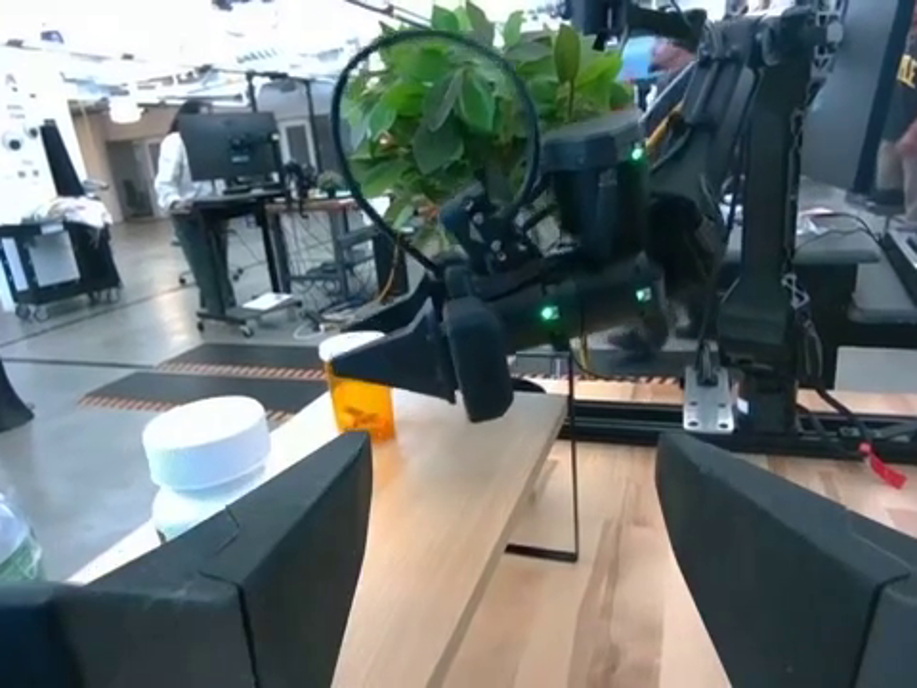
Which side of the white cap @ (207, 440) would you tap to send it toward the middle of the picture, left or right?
left

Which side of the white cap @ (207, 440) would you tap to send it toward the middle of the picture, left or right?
left

